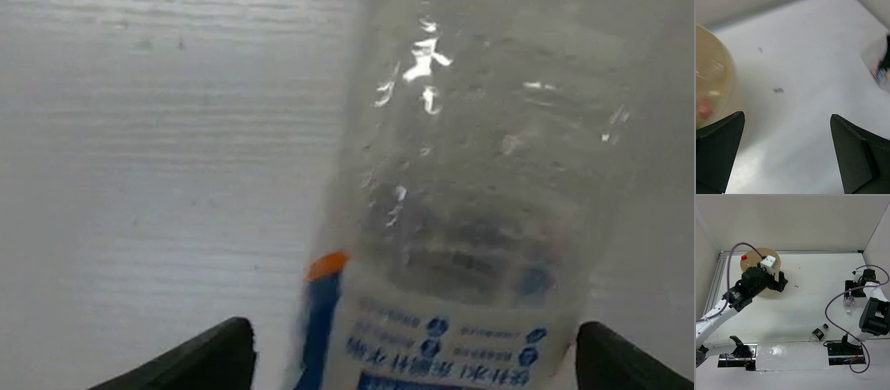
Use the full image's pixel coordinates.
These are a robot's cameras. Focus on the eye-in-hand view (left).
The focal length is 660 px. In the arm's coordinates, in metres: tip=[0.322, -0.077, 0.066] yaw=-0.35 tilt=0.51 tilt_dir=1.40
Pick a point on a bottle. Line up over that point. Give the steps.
Bottle: at (456, 272)
Where the gripper would land: (412, 334)
Error right in the picture ≈ 0.011 m
Error up in the picture ≈ 0.020 m
Picture right, in the arm's axes = (cos(yaw), sin(yaw)) = (cos(-0.35), sin(-0.35)) = (0.939, -0.343)
Picture up, in the arm's axes = (-sin(yaw), cos(yaw)) = (0.343, 0.939)
Move = error right · picture right + error up · picture up = 0.011 · (0.939, -0.343) + 0.020 · (0.343, 0.939) = (0.017, 0.015) m
Target = tip + move = (0.322, -0.077) + (0.017, 0.015) = (0.339, -0.062) m
Length of the move = √(0.017² + 0.015²) = 0.023 m
Lined up before the move (within 0.02 m)? 0.023 ≥ 0.02, so no
